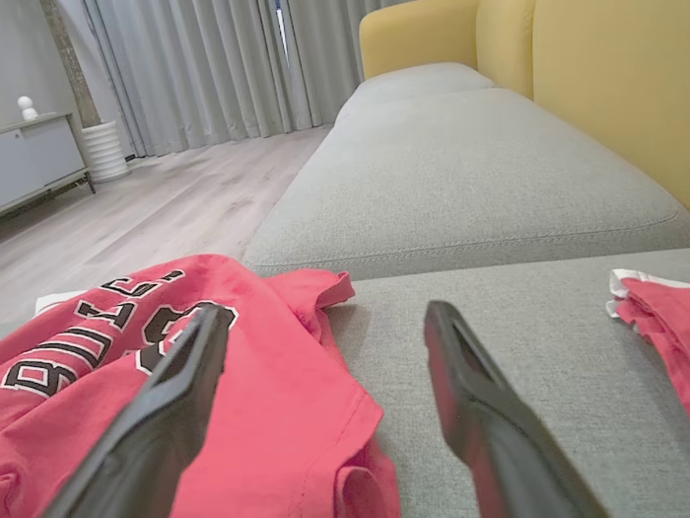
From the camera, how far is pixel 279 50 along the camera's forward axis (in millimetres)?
3509

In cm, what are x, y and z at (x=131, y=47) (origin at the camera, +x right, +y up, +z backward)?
(-159.2, 157.3, -357.6)

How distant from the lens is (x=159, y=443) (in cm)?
7.1

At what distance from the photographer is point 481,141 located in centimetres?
84.1

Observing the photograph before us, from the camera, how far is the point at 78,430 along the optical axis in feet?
0.846

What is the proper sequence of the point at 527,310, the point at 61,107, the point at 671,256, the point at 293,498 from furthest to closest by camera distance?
the point at 61,107
the point at 671,256
the point at 527,310
the point at 293,498

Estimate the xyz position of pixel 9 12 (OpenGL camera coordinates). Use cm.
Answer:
(-202.1, 148.9, -281.9)

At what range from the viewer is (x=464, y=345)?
9.3cm

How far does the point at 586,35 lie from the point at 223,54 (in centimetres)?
310.4

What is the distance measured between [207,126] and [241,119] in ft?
0.928

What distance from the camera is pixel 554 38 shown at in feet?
3.918

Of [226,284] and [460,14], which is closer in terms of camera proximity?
[226,284]

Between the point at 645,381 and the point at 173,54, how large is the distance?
394.4 cm

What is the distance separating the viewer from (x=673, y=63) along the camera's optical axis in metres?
0.625

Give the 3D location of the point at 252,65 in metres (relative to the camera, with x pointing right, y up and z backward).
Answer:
(-0.675, 1.404, -3.550)

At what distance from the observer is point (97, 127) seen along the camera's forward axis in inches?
120.54

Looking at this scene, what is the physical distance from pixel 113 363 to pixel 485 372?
27.1 centimetres

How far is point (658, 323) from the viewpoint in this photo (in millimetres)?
238

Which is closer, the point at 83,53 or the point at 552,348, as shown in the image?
the point at 552,348

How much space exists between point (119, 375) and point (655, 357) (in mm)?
306

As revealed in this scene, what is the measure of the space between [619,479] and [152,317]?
301mm

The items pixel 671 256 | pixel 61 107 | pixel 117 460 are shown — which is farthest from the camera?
pixel 61 107

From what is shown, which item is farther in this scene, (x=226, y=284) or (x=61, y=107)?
(x=61, y=107)
